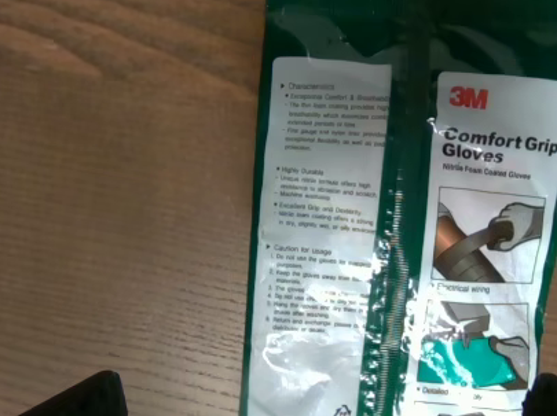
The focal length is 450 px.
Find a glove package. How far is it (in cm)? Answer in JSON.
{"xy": [425, 87], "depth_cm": 18.0}
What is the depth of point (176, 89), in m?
0.20
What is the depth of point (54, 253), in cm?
20.5
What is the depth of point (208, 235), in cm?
20.3
